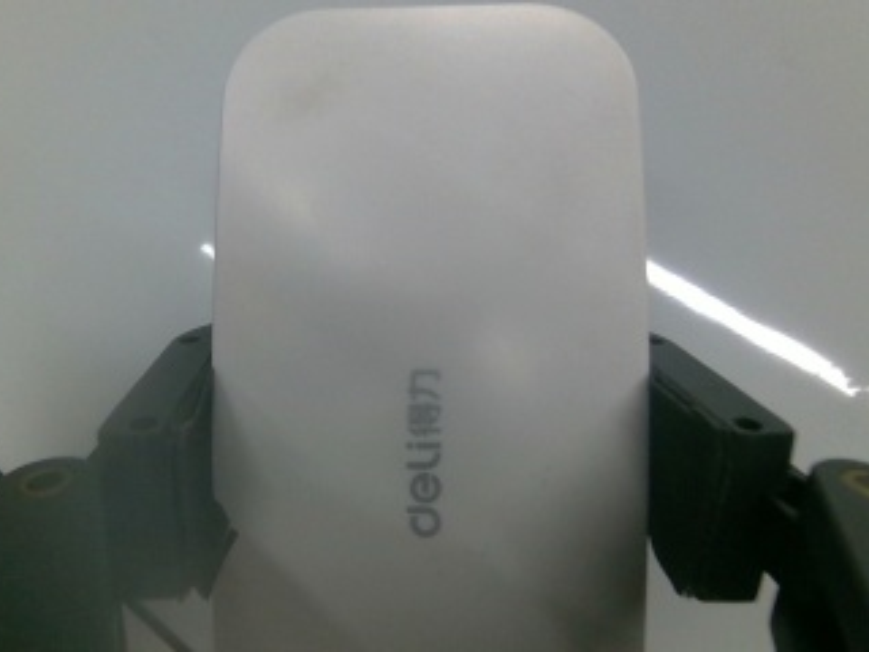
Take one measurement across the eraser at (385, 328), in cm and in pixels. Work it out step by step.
Actual span ≈ 5.6 cm
Edge pixels: (213, 328), (647, 328)
Span in the image = 647 - 213 = 434 px
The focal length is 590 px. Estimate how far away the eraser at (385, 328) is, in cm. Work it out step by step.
Depth = focal length * actual span / span in the image = 590 * 5.6 / 434 = 7.6 cm
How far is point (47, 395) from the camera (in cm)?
16.3
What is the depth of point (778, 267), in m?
0.136
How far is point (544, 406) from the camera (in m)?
0.073
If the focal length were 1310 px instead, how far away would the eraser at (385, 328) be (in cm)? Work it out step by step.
Depth = focal length * actual span / span in the image = 1310 * 5.6 / 434 = 16.9 cm
